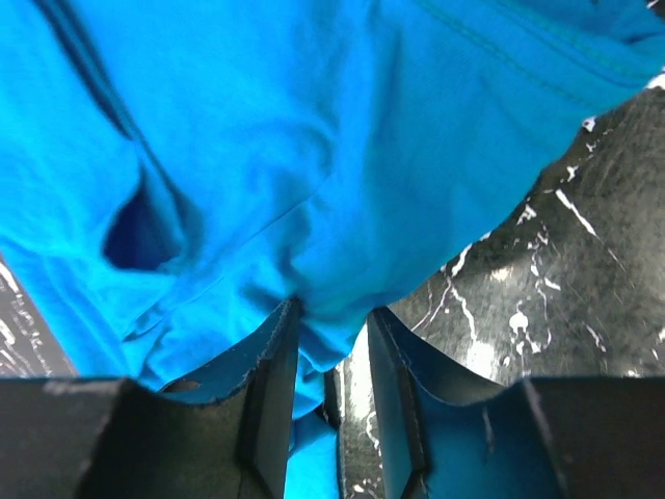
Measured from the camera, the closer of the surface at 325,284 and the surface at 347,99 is the surface at 347,99.
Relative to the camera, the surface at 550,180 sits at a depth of 11.2 centimeters.
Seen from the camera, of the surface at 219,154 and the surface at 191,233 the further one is the surface at 191,233.
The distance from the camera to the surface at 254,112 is 12.3 centimeters.
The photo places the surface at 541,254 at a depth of 12.4 centimeters.
